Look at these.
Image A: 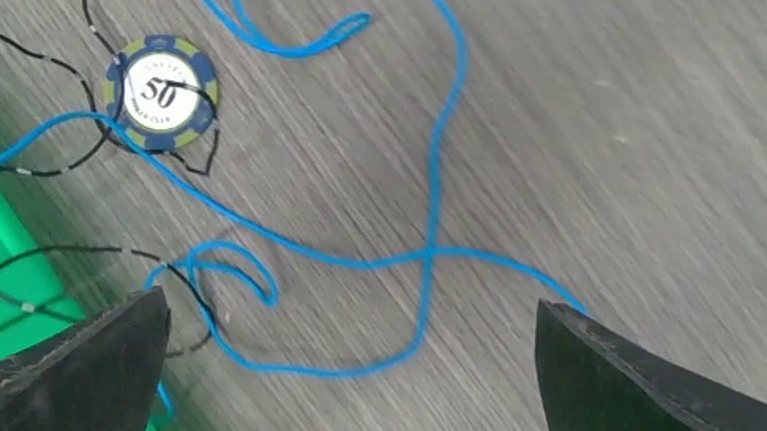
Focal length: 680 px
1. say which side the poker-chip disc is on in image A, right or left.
left
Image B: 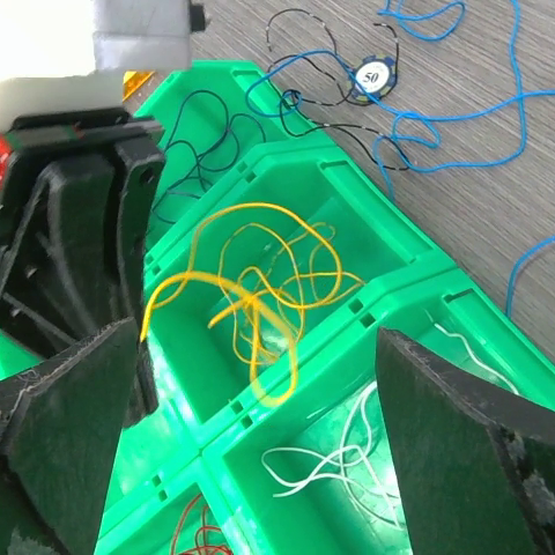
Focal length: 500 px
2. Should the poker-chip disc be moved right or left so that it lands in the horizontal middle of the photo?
left
